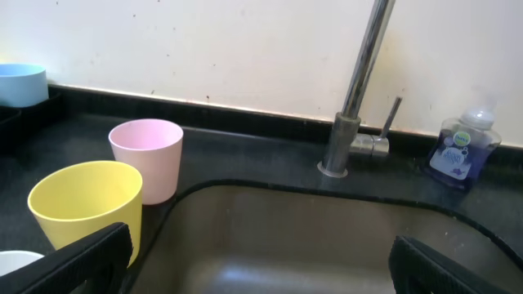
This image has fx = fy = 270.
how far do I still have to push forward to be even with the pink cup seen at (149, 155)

Approximately 13.7 cm.

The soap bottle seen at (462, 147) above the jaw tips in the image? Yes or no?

Yes.

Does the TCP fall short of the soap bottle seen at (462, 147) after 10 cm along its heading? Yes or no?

yes

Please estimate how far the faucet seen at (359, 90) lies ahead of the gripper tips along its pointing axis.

Something like 26.0 cm.

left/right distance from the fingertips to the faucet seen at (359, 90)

Probably 10.5 cm right.

